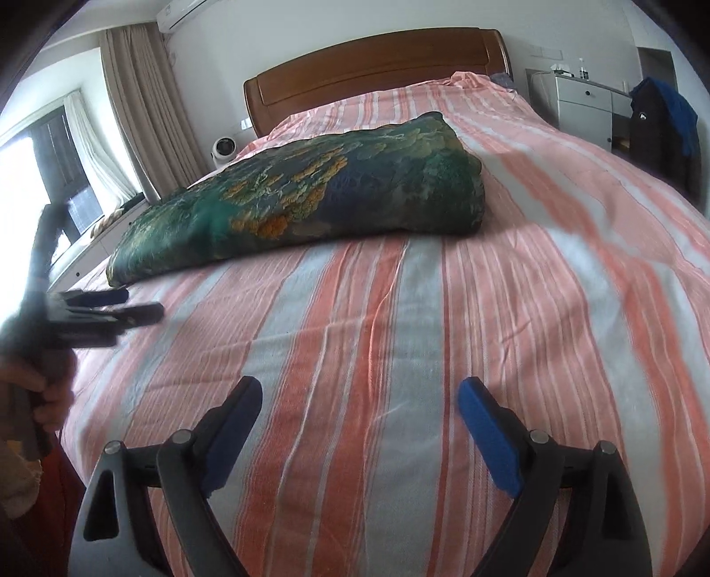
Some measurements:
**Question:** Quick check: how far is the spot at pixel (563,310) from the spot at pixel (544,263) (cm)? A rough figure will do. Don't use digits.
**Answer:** Four centimetres

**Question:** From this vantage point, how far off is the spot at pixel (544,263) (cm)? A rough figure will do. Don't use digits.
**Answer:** Fourteen centimetres

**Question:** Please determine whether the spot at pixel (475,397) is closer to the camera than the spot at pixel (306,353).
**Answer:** Yep

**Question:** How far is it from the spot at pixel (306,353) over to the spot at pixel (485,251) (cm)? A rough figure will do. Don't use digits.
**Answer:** Thirteen centimetres

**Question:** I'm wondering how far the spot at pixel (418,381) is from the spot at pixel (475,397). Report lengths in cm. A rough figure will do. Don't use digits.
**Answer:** Three centimetres

